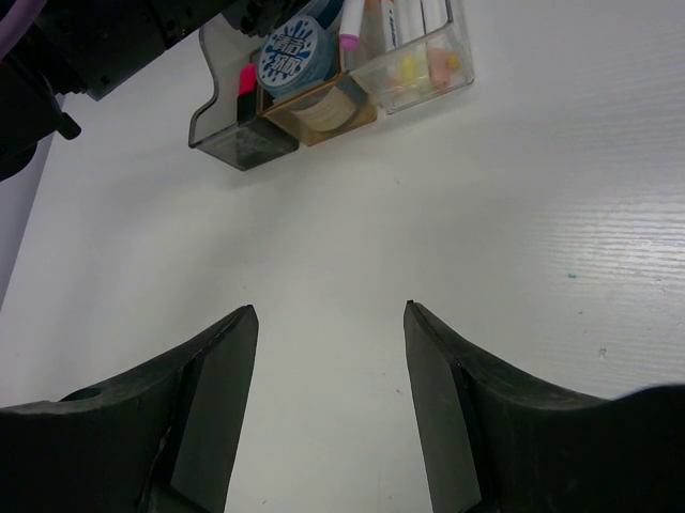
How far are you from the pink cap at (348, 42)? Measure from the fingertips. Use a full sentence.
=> Distance from the claw tips to the pink cap at (348, 42) is estimated at 23.2cm.
